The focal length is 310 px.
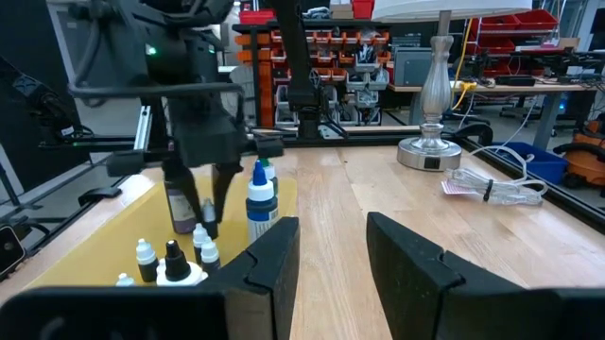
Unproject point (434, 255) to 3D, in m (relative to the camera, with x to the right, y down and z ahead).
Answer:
(0.031, 0.020, 0.071)

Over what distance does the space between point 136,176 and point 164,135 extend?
161 mm

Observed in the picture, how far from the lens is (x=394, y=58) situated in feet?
7.057

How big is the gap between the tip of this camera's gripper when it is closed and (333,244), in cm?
28.4

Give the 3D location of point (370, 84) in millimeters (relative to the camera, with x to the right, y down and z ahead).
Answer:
(466, -614, 2162)

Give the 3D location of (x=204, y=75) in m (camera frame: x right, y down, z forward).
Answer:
(-0.099, -0.095, 0.302)

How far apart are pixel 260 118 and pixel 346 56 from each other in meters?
0.931

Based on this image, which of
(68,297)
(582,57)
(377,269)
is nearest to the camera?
(68,297)

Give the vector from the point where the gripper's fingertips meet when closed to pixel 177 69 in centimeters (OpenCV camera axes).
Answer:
(-12.3, -10.9, 16.1)

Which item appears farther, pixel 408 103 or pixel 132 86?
pixel 408 103

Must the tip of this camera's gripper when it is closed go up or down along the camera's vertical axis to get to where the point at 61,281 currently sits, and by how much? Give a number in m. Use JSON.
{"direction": "down", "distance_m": 0.074}

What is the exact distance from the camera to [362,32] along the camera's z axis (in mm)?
2063

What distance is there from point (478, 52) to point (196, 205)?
3.274 m

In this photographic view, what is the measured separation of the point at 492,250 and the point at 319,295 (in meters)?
0.224

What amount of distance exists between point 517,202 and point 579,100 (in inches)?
151.29

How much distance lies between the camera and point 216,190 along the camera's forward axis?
0.333 meters

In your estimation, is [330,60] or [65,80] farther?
[65,80]

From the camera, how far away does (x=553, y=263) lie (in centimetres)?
34.3

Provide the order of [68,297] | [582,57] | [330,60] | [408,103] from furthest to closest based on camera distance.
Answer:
[582,57] > [408,103] > [330,60] > [68,297]

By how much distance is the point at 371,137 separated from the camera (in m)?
0.751

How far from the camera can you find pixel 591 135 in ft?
7.308

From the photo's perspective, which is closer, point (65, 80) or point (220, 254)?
point (220, 254)

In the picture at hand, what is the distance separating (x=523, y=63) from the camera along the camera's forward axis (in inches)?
121.28

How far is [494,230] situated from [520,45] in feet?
12.316

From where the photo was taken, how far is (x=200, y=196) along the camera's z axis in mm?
423

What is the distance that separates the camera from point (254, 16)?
2.393 metres

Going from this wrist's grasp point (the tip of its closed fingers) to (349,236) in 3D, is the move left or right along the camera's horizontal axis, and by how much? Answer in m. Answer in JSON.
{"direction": "right", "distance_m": 0.048}
